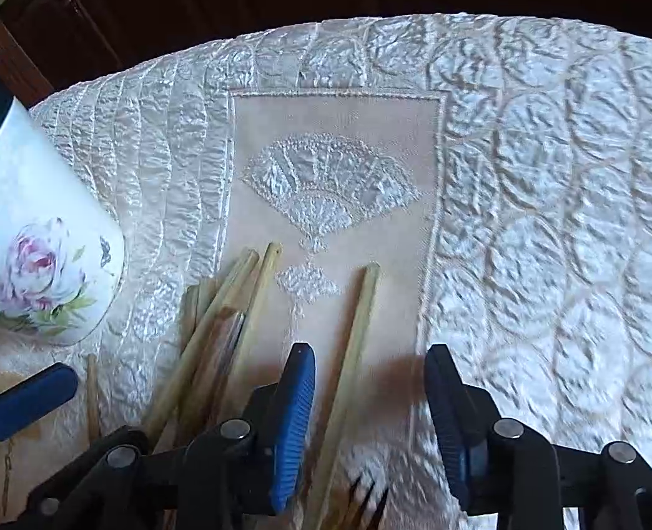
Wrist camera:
- Find the depth of the gold handle @ (358, 521). Roughly is fine.
- 111 mm
- Find the depth of the single chopstick @ (355, 346). Roughly is fine.
- 136 mm
- Find the depth of the tabletop @ (639, 202). Roughly is fine.
- 106 mm
- Find the depth of the spot at pixel (58, 246). Roughly is fine.
- 153 mm
- Find the depth of the spot at pixel (375, 215). Roughly is fine.
- 148 mm
- Find the depth of the spot at pixel (467, 51). Roughly is fine.
- 127 mm
